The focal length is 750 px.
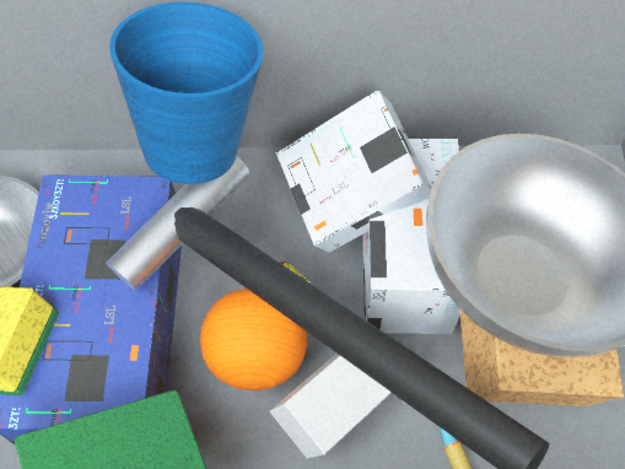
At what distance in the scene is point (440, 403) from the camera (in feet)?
1.22

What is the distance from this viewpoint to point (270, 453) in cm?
50.6

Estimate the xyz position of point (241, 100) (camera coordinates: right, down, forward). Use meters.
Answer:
(-0.041, -0.077, 0.438)

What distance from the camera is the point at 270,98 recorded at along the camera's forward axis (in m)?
0.58

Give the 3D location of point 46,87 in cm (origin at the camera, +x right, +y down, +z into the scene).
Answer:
(-20.1, -11.0, 57.4)

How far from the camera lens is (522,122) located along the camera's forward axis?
603 millimetres

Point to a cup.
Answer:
(187, 64)

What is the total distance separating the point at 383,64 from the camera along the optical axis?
0.55m

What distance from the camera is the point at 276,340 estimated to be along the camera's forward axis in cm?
47.8

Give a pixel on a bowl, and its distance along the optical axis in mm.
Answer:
(549,246), 454 mm

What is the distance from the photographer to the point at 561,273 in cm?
44.4

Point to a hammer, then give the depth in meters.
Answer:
[327,322], 0.415 meters

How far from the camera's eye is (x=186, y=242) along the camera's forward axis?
1.593 ft
